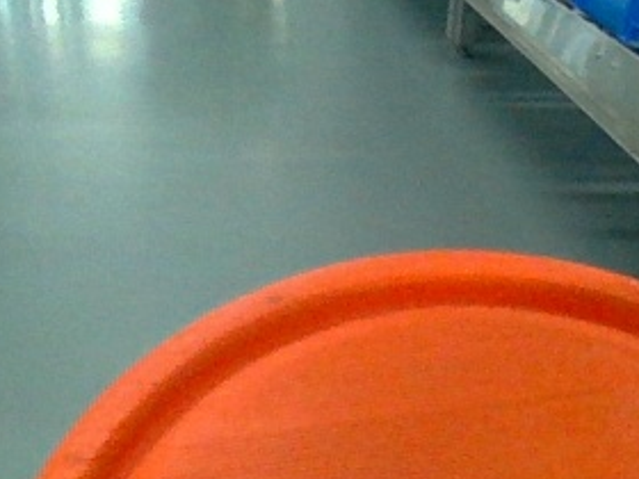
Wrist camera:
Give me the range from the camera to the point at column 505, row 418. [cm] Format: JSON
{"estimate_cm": 9.2}
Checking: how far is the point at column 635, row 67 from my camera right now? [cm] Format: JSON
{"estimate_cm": 115.3}
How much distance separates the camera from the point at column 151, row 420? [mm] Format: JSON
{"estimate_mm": 92}
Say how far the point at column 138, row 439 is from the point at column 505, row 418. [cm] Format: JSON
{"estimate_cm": 3.7}
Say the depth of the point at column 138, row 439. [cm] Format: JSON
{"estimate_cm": 9.1}
